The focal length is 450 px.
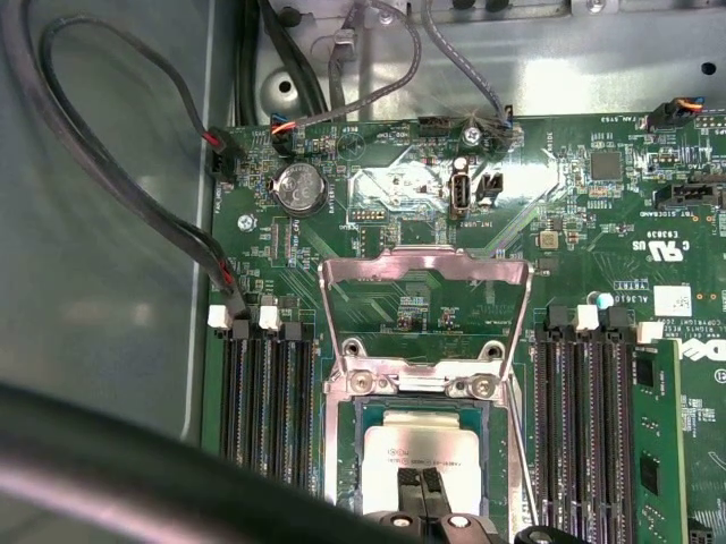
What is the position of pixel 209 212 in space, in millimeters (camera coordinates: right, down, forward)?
(-67, -28, 194)

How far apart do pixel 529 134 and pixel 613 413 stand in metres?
0.111

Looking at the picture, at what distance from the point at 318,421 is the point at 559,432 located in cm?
9.1

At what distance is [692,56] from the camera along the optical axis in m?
0.188

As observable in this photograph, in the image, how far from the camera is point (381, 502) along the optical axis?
0.536 ft

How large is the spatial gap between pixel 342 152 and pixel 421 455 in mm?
124

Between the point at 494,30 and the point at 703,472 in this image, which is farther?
the point at 494,30

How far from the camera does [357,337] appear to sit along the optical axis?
0.180m

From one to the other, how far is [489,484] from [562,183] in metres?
0.119

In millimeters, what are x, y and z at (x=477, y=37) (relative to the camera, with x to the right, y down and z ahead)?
(51, -108, 201)

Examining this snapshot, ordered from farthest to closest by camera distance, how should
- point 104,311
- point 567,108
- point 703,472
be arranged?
point 567,108 → point 703,472 → point 104,311

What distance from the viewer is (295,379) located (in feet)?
0.583

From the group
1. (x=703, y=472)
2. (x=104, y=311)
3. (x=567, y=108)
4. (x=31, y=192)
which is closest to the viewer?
(x=31, y=192)

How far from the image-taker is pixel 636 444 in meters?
0.158

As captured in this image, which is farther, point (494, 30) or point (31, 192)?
point (494, 30)

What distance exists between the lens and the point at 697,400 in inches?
6.40

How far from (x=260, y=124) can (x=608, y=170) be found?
15.3cm

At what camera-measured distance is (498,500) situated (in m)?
0.166

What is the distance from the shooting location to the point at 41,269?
110mm

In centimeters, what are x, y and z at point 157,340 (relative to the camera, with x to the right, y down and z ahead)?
(-7.4, 2.3, 16.0)

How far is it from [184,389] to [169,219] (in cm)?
7.7

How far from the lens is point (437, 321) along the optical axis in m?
0.177

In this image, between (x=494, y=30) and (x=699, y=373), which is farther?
(x=494, y=30)
